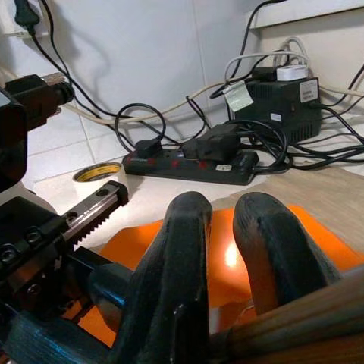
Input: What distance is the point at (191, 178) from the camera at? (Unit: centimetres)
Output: 49.1
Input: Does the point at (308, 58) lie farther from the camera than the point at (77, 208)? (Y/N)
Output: Y.
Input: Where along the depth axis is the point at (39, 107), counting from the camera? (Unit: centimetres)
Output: 15.3
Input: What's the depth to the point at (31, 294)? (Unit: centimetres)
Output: 12.8
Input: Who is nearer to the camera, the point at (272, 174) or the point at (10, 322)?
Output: point at (10, 322)
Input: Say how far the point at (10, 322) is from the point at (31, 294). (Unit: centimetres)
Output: 1.3
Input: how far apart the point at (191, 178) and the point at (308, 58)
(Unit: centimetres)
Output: 33.7
